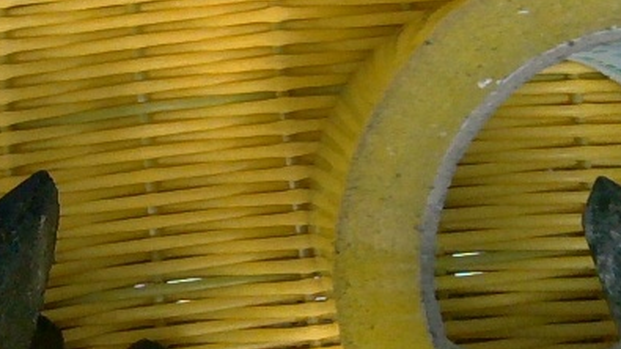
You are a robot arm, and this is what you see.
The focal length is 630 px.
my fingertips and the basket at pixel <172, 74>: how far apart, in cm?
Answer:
6.7 cm
